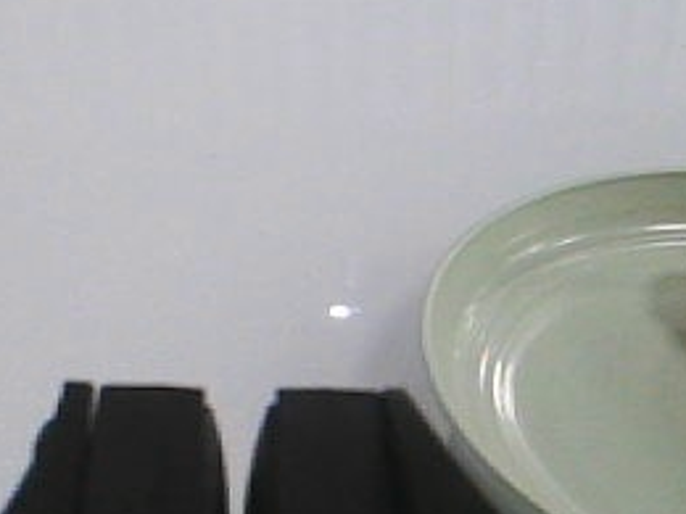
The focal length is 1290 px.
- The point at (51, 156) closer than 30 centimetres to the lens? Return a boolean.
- False
